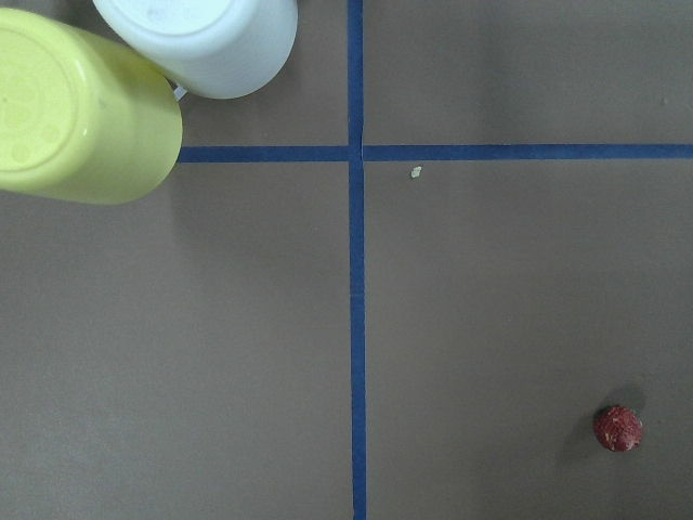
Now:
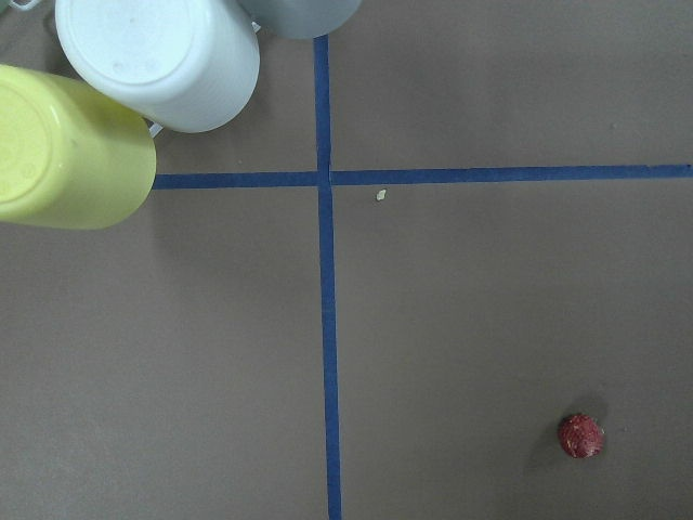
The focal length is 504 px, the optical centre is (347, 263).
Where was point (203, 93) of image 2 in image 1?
[243, 50]
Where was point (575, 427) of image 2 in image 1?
[614, 419]
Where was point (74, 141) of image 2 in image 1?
[101, 101]
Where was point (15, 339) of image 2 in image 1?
[25, 322]
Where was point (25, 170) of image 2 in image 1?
[46, 133]
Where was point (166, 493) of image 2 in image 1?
[184, 484]
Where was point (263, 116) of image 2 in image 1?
[291, 85]
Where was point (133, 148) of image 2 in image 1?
[161, 114]
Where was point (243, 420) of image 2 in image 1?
[265, 409]
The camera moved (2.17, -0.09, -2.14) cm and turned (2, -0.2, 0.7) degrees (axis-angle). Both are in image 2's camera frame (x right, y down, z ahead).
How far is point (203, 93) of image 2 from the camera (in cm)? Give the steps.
Same point in image 1: (243, 50)
Lens distortion: small
Corrected for the turn = (243, 50) rotated by (-2, 0.2, -0.7) degrees = (244, 72)
Disparity in x = 244 - 203 = 41 px
Pixels from centre = 244 - 347 = -103 px
Depth = (focal length × move right - pixels from centre × move ahead) / disparity = (504 × 2.17 - (-103) × (-2.14)) / 41 = (1093.68 - 220.42) / 41 = 873.26 / 41 = 21.3 cm
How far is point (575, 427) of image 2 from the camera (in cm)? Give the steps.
Same point in image 1: (614, 419)
Lens distortion: small
Corrected for the turn = (614, 419) rotated by (-2, 0.2, -0.7) degrees = (621, 435)
Disparity in x = 621 - 575 = 46 px
Pixels from centre = 621 - 347 = 274 px
Depth = (focal length × move right - pixels from centre × move ahead) / disparity = (504 × 2.17 - 274 × (-2.14)) / 46 = (1093.68 - (-586.36)) / 46 = 1680.04 / 46 = 36.5 cm
